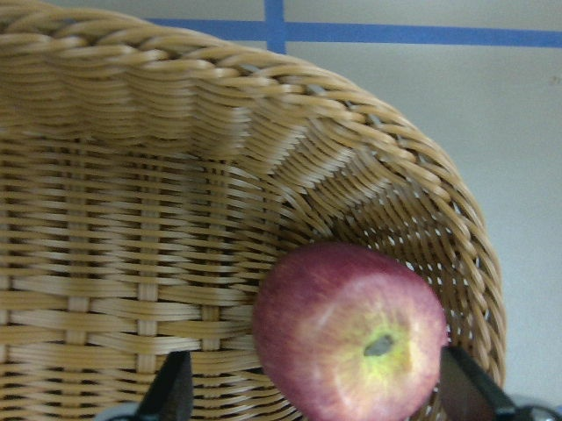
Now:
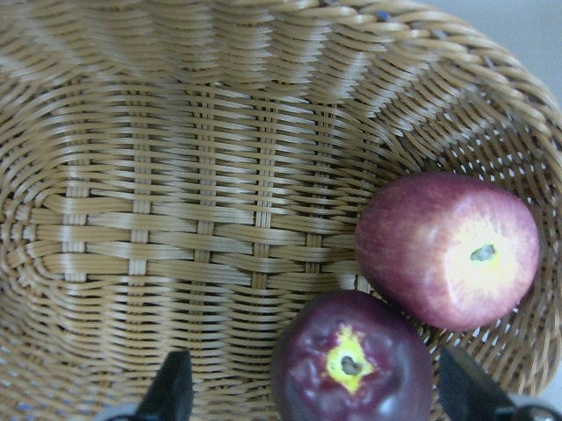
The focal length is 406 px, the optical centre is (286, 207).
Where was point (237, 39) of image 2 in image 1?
[88, 93]
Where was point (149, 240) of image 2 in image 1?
[10, 321]
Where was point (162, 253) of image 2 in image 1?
[25, 336]
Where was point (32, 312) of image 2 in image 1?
out of view
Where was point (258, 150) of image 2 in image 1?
[140, 213]
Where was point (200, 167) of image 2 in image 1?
[70, 234]
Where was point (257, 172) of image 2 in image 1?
[139, 237]
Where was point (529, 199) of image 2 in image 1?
[438, 265]
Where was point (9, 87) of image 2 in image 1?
out of view
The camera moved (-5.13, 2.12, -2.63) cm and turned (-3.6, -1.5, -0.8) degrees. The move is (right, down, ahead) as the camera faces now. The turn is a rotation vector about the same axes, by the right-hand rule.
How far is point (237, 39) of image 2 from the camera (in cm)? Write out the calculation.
In image 1: (88, 93)
Lens distortion: small
Corrected for the turn = (88, 93) rotated by (3.6, 1.5, 0.8) degrees = (99, 64)
Shift in x = 99 − 237 = -138 px
Pixels from centre = 99 − 286 = -187 px
Depth = (focal length × move right − pixels from centre × move ahead) ÷ shift = (406 × (-5.13) − (-187) × (-2.63)) ÷ (-138) = (-2082.78 − 491.81) ÷ (-138) = -2574.59 ÷ (-138) = 18.7 cm
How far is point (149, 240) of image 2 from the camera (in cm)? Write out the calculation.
In image 1: (10, 321)
Lens distortion: small
Corrected for the turn = (10, 321) rotated by (3.6, 1.5, 0.8) degrees = (28, 289)
Shift in x = 28 − 149 = -121 px
Pixels from centre = 28 − 286 = -258 px
Depth = (focal length × move right − pixels from centre × move ahead) ÷ shift = (406 × (-5.13) − (-258) × (-2.63)) ÷ (-121) = (-2082.78 − 678.54) ÷ (-121) = -2761.32 ÷ (-121) = 22.8 cm
